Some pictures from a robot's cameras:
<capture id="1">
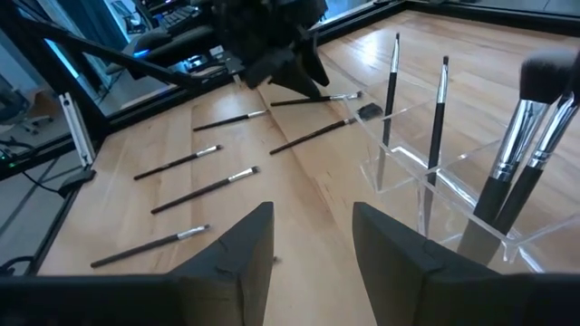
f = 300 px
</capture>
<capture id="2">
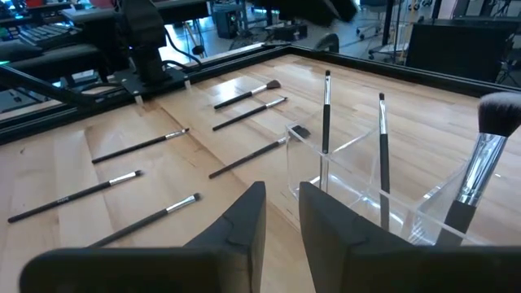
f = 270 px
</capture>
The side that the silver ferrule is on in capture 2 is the right.
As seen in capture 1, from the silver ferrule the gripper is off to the left.
